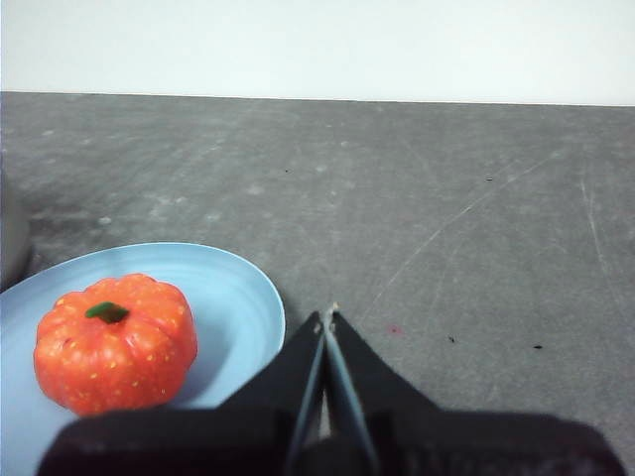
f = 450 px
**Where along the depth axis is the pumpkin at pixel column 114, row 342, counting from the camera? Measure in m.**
It's about 0.218m away.

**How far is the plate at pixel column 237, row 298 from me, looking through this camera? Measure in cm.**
Roughly 31.7cm from the viewpoint.

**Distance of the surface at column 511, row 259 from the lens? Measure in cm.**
That's 36.1cm.

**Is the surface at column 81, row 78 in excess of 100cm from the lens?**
Nope

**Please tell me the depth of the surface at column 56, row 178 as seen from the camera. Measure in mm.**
The depth is 502mm.

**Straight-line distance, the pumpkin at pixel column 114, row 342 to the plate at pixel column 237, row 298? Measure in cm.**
Approximately 10.7cm.

